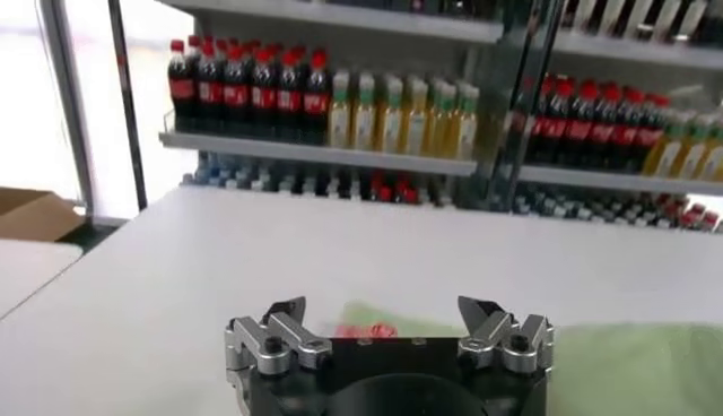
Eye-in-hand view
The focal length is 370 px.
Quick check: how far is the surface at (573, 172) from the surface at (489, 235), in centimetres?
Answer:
Approx. 75.0 cm.
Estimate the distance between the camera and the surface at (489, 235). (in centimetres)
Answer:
Approx. 49.9 cm.
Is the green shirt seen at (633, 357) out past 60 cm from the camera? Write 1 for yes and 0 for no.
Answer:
0
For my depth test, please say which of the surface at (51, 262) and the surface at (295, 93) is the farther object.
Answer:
The surface at (295, 93).
